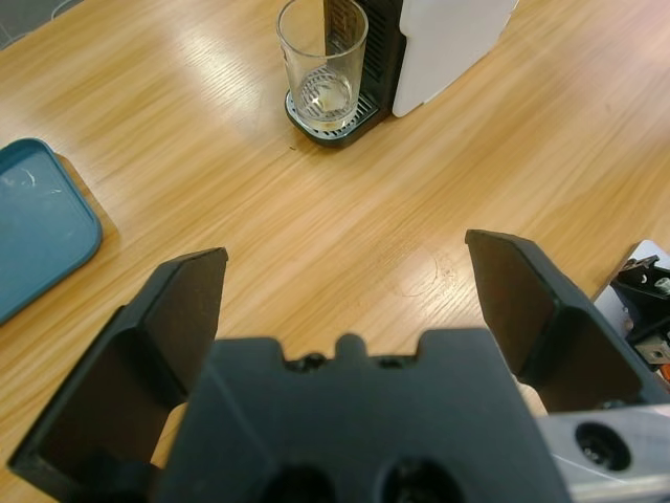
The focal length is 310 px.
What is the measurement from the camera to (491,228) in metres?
0.322

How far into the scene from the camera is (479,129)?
1.165ft

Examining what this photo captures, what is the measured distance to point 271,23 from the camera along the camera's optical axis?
388mm

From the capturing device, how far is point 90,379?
0.062 metres

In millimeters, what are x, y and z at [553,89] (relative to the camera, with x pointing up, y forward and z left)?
(222, 375, -258)

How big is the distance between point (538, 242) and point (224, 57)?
0.415m

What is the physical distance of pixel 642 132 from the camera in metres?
0.362

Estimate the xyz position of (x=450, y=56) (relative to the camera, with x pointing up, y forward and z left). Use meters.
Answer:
(0.222, 0.319, -0.112)

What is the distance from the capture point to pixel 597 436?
48 millimetres

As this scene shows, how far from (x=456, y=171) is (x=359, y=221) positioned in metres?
0.124

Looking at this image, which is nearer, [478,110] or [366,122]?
[366,122]

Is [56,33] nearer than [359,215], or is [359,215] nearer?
[359,215]

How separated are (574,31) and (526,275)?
524 millimetres

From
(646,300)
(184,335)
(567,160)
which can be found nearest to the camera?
(184,335)

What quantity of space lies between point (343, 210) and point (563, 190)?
241 mm

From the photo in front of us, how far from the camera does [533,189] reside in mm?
336

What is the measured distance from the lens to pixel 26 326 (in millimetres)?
279
